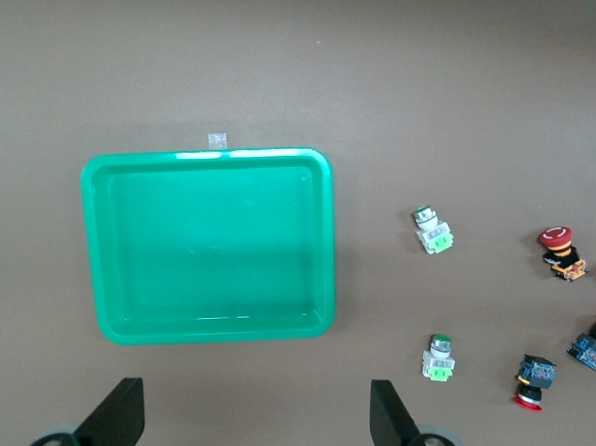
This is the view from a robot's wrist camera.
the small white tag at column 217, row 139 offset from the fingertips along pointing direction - 38 cm.
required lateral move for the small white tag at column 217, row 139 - Left.
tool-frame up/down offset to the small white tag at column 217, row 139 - Up by 17 cm.
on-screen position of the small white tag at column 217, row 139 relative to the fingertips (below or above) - Above.
